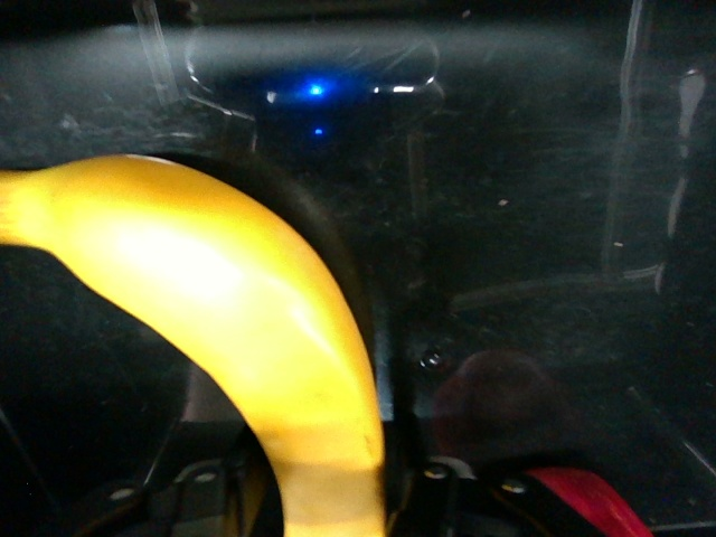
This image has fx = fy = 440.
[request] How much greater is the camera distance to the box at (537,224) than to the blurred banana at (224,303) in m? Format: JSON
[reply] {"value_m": 0.027}
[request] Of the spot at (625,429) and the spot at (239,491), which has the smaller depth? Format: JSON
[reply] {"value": "spot at (239,491)"}
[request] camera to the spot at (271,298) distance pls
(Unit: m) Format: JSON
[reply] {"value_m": 0.100}
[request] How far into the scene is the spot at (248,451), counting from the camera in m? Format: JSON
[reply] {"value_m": 0.132}
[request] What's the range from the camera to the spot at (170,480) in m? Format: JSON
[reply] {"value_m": 0.169}
